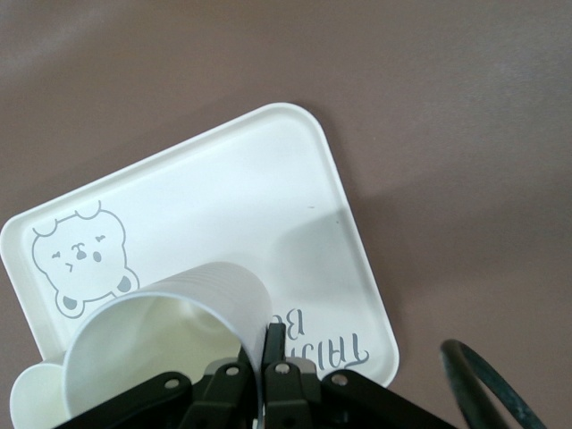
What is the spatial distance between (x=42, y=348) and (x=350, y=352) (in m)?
0.279

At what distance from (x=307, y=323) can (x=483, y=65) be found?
21.4cm

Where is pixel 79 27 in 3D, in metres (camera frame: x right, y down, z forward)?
(-0.169, -0.153, 0.277)

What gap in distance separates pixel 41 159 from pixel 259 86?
0.679 ft

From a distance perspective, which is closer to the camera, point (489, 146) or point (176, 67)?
point (489, 146)

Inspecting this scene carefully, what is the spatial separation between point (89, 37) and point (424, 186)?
28.5 centimetres

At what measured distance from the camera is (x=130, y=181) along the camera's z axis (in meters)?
0.282

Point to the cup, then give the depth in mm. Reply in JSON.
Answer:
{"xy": [171, 332], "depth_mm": 190}

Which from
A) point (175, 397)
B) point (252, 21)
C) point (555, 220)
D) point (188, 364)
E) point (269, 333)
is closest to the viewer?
point (175, 397)

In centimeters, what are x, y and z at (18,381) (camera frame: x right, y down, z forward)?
(-17.8, 10.9, 22.6)

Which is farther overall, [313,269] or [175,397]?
[313,269]

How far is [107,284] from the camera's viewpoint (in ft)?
0.986

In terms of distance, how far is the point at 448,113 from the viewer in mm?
227

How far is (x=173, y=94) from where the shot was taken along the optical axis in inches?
10.50

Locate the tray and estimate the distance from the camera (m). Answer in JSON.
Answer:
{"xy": [224, 197], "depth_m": 0.266}

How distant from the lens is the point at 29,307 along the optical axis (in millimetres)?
314

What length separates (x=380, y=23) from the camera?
22.9 cm

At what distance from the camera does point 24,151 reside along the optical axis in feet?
0.997

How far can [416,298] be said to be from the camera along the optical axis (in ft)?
0.808
